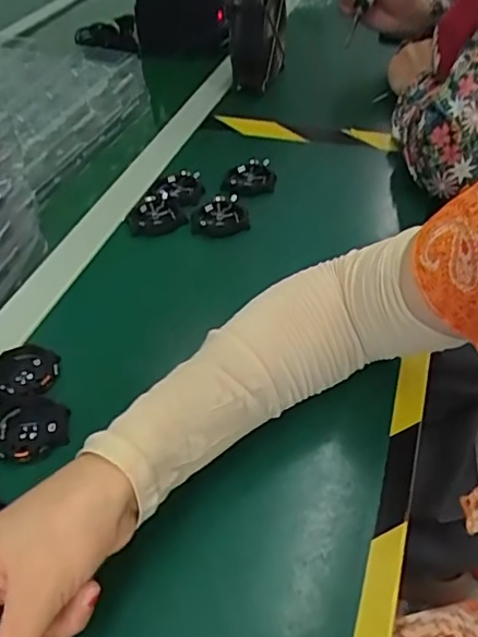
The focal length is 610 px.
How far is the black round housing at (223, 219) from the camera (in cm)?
58.3
